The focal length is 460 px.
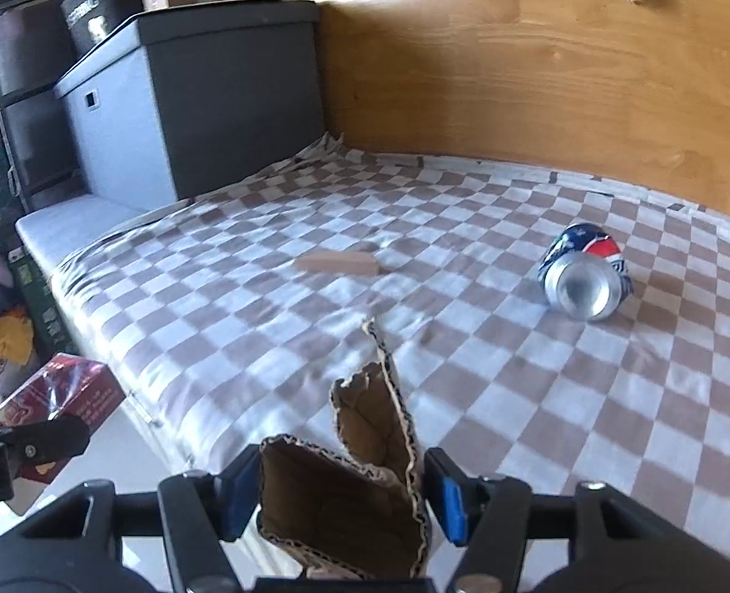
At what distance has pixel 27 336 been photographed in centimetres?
118.5

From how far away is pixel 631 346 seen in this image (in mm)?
325

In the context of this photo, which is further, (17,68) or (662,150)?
(17,68)

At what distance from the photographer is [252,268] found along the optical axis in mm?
502

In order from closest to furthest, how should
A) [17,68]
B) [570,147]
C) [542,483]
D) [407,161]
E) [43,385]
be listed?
[43,385]
[542,483]
[570,147]
[407,161]
[17,68]

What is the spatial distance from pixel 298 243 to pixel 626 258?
38.8cm

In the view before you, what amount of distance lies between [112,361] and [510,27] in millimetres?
684

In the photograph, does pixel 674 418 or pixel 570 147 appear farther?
pixel 570 147

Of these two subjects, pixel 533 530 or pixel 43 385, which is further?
pixel 43 385

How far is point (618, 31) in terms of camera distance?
1.536 feet

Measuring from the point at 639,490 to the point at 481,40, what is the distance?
648 mm

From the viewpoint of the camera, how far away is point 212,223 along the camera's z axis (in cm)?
65.2

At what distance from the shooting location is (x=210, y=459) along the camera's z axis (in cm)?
27.6

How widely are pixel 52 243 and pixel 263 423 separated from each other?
0.763 meters

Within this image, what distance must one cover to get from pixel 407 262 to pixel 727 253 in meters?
0.420

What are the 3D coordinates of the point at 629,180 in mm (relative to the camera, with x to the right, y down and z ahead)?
(378, -175, 560)

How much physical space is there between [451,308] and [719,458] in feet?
0.834

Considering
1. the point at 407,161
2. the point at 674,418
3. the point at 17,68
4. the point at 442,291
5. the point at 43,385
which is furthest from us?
the point at 17,68

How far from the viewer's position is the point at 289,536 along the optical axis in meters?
0.117

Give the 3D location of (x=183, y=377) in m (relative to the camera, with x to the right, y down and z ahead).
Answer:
(-0.144, 0.062, 0.336)

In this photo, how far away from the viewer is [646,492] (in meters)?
0.209

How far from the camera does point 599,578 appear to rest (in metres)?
0.050

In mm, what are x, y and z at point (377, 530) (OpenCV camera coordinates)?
(4, 69, 121)
